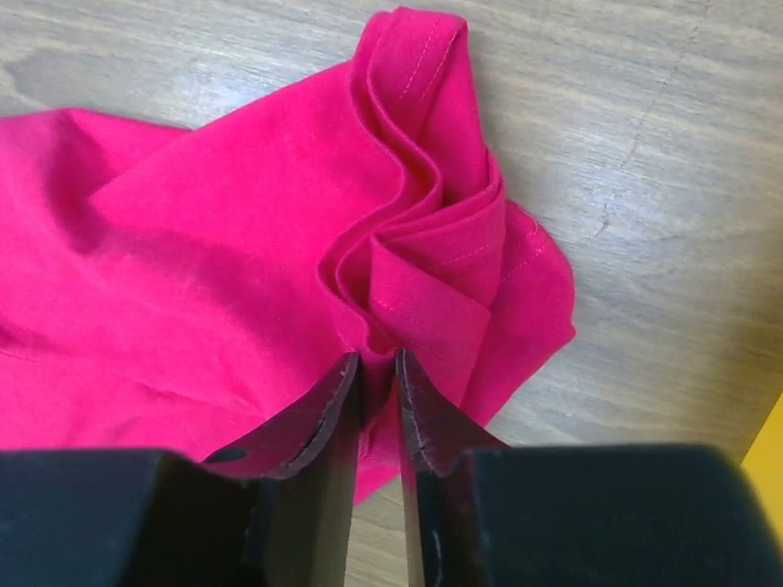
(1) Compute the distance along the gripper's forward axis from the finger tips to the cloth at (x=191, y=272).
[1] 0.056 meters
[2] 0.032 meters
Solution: 1
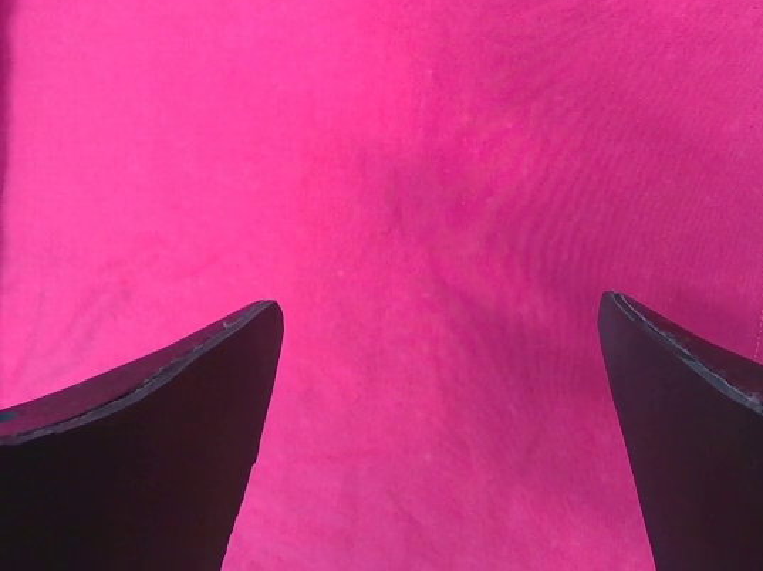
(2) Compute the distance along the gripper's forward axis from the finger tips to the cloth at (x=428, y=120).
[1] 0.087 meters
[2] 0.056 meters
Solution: 1
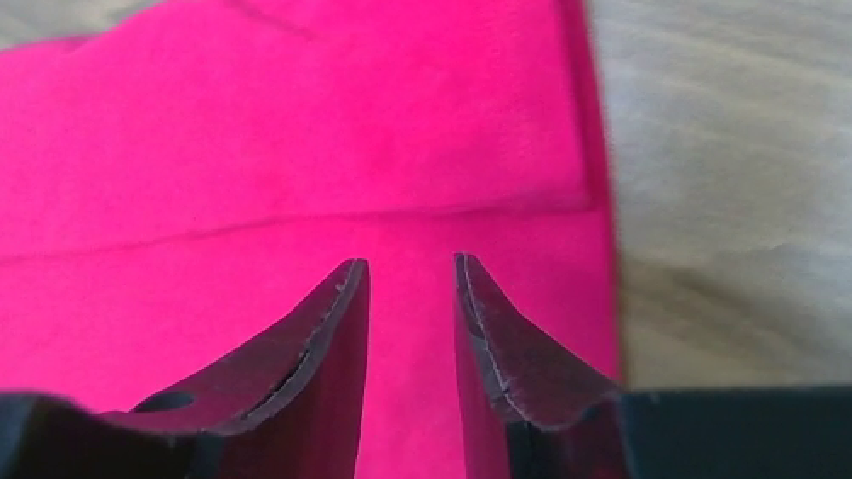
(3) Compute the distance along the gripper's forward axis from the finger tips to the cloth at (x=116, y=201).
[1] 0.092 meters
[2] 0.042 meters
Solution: 1
